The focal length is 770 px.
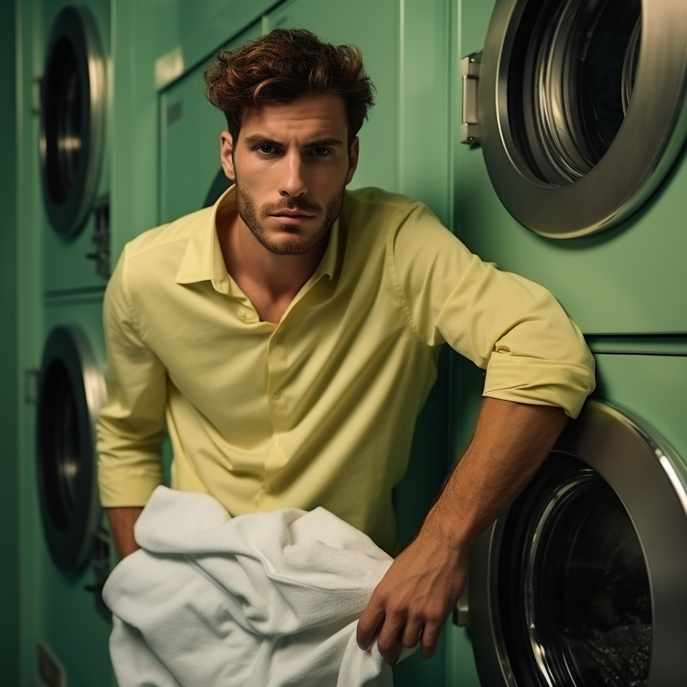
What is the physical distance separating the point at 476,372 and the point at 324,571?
379mm

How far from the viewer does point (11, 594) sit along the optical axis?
278cm

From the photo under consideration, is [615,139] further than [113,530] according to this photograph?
No

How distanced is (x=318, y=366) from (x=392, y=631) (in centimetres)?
43

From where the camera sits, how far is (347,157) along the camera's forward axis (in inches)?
47.7

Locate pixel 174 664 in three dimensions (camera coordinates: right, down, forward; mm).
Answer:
(-249, 475, 1144)

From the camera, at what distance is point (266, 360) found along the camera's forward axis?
4.22ft

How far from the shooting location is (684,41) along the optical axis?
2.68ft

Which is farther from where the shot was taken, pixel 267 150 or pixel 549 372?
pixel 267 150

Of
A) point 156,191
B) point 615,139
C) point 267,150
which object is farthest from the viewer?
point 156,191

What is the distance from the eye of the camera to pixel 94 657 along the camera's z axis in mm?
2248

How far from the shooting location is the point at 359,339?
1229 millimetres

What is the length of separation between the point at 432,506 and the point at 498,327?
269 millimetres

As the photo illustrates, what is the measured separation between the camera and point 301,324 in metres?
1.26

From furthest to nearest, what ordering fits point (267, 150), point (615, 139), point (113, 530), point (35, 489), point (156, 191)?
point (35, 489), point (156, 191), point (113, 530), point (267, 150), point (615, 139)

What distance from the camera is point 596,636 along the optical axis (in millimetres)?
1080

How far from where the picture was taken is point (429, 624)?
101 cm

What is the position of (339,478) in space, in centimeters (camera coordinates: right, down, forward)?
(-1, 22, 127)

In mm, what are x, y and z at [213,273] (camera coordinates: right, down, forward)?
(-216, -117, 1287)

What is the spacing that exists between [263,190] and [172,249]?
27cm

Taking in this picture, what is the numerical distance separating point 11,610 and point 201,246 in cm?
207

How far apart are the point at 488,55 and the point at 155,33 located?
51.0 inches
